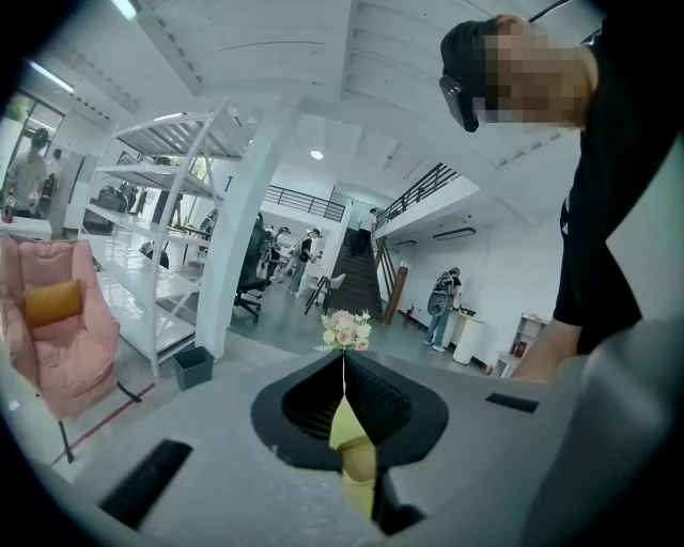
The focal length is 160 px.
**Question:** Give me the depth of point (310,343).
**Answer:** It's roughly 1.646 m from the lens.

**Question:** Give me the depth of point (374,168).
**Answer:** It's roughly 6.279 m from the lens.

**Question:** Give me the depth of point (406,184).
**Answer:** It's roughly 6.450 m from the lens.

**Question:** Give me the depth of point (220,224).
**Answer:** It's roughly 1.072 m from the lens.

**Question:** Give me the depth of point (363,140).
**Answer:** It's roughly 5.035 m from the lens.

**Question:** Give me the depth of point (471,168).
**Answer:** It's roughly 1.356 m from the lens.

